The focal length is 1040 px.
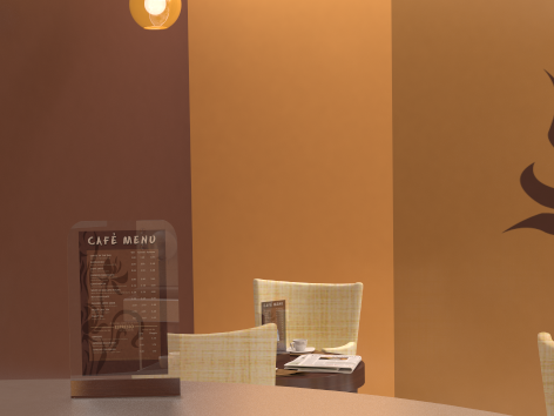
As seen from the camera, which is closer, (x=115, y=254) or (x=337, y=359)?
(x=115, y=254)

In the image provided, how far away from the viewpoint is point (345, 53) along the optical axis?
270 inches

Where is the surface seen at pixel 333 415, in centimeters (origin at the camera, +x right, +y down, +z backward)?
(12, 44, -220)

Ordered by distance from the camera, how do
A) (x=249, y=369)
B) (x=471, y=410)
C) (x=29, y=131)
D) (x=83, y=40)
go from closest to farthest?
(x=471, y=410) < (x=249, y=369) < (x=29, y=131) < (x=83, y=40)

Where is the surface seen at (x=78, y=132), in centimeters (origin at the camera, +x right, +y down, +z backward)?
(-119, -45, -621)

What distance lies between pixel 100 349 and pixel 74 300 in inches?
5.2

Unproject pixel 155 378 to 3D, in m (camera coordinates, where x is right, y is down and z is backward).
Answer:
(-0.29, 0.40, -2.43)

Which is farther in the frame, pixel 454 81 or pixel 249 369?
pixel 454 81

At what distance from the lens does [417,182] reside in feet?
21.9

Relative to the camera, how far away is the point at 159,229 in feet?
7.96

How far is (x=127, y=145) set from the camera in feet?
22.0

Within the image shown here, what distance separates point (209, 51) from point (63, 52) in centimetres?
148

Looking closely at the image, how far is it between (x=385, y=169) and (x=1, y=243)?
8.36 feet

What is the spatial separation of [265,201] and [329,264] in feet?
2.08

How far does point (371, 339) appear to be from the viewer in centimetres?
684

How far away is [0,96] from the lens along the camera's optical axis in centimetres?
551

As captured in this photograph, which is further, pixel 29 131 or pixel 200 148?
pixel 200 148

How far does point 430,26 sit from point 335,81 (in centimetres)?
71

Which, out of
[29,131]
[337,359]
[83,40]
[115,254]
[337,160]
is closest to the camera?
[115,254]

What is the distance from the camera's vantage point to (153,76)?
6.99m

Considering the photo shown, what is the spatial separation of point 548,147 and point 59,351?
313 centimetres

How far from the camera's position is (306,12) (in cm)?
698

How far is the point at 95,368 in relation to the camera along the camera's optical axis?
2.42m
